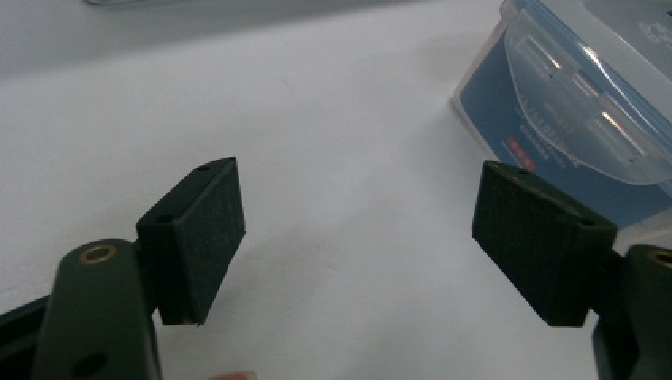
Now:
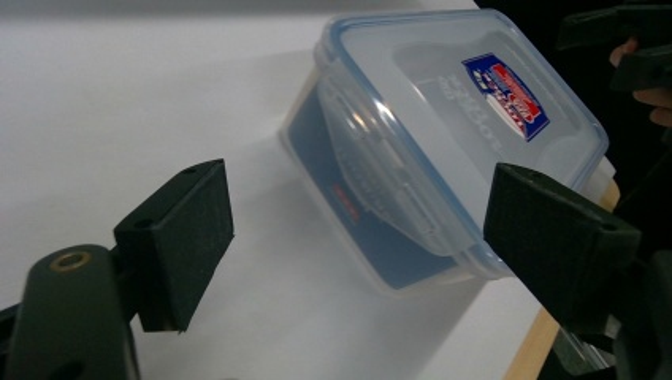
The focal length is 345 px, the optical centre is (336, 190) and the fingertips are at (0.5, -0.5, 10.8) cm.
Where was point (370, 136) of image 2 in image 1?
[560, 72]
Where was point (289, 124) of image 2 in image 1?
[462, 88]
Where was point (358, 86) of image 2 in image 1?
[550, 24]
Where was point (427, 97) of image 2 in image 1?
[628, 41]
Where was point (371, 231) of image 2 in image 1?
[551, 179]
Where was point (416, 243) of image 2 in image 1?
[608, 176]
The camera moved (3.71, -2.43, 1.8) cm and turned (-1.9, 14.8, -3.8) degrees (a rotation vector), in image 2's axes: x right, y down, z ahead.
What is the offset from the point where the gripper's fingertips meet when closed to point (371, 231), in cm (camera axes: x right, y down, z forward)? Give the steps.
Match in image 1: (551, 179)
Lens distortion: small
Without the rotation = (551, 179) rotated by (1.9, -14.8, 3.8) degrees = (443, 179)
Disparity in x = 443 - 371 = 72 px
Pixels from centre = 443 - 336 = 107 px
Depth = (focal length * move right - pixels from centre * move ahead) / disparity = (345 * 3.71 - 107 * 1.8) / 72 = (1279.95 - 192.6) / 72 = 1087.35 / 72 = 15.1 cm
Right of the camera = (x - centre x) * depth / focal length = (371 - 336) * 15.1 / 345 = 1.5 cm
Down from the camera = (y - centre y) * depth / focal length = (231 - 190) * 15.1 / 345 = 1.8 cm
Offset = (right, down, depth) - fingertips = (1.5, 1.8, 15.1) - (0.5, -0.5, 10.8) = (1.0, 2.3, 4.3) cm
Is that point where the fingertips would close? no
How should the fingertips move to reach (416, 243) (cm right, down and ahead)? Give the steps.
Match in image 1: (608, 176)
Lens distortion: small
Without the rotation = (608, 176) rotated by (1.9, -14.8, 3.8) degrees = (487, 180)
Disparity in x = 487 - 416 = 71 px
Pixels from centre = 487 - 336 = 151 px
Depth = (focal length * move right - pixels from centre * move ahead) / disparity = (345 * 3.71 - 151 * 1.8) / 71 = (1279.95 - 271.8) / 71 = 1008.15 / 71 = 14.2 cm
Right of the camera = (x - centre x) * depth / focal length = (416 - 336) * 14.2 / 345 = 3.3 cm
Down from the camera = (y - centre y) * depth / focal length = (243 - 190) * 14.2 / 345 = 2.2 cm
Offset = (right, down, depth) - fingertips = (3.3, 2.2, 14.2) - (0.5, -0.5, 10.8) = (2.8, 2.7, 3.4) cm
Is that point where the fingertips would close? no
